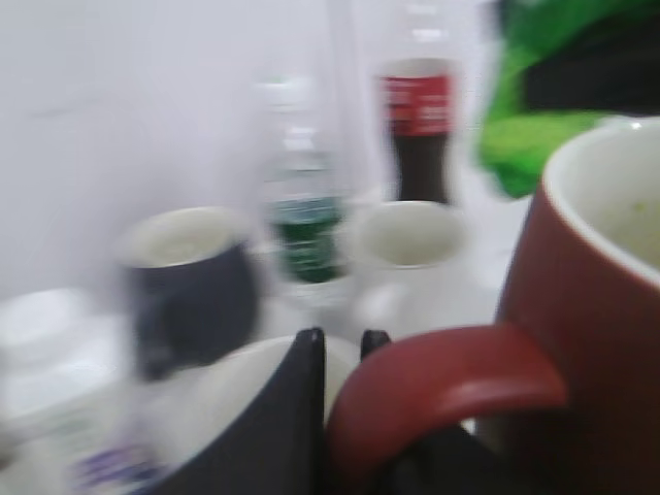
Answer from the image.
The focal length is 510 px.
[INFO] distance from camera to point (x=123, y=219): 46.6 centimeters.
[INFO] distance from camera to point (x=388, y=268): 31.7 centimeters.
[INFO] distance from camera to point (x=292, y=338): 26.9 centimeters.
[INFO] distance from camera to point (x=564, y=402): 7.2 centimeters.
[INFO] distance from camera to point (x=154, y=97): 45.2 centimeters.
